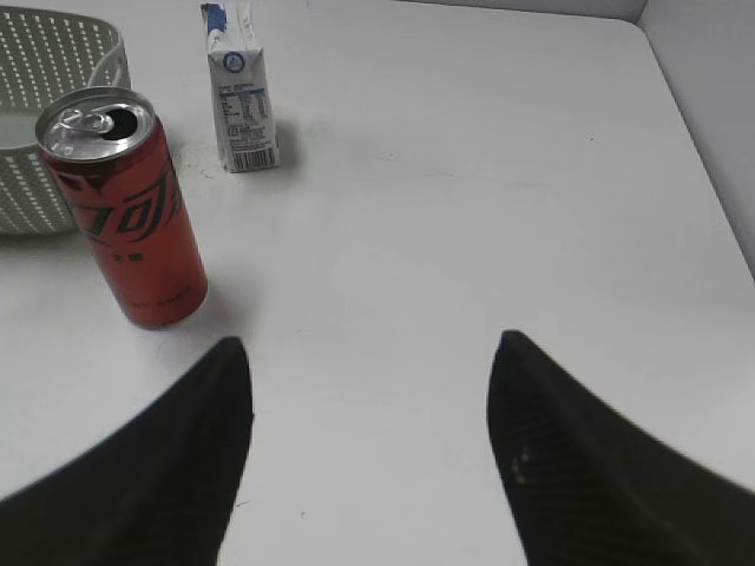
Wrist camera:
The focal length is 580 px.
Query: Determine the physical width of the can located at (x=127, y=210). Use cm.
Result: 5.4 cm
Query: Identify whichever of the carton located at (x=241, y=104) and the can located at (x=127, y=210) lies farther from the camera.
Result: the carton
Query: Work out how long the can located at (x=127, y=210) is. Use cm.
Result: 14.6 cm
